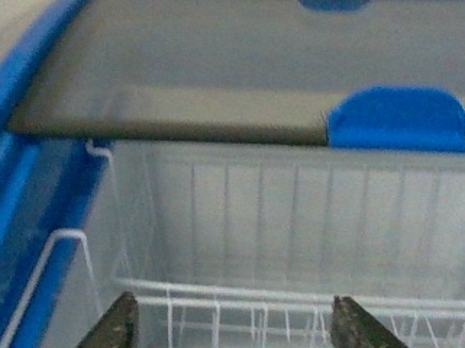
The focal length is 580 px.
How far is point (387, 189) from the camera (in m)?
0.66
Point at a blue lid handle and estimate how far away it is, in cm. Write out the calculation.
Location: (416, 119)
Edges: (397, 87), (397, 148)
Span in the image = 148 − 87 = 61 px
Actual span ≈ 3.6 cm
Distance = focal length × actual span / span in the image = 580 × 3.6 / 61 = 34.2 cm
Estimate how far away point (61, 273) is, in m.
0.35
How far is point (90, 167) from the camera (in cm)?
45.3
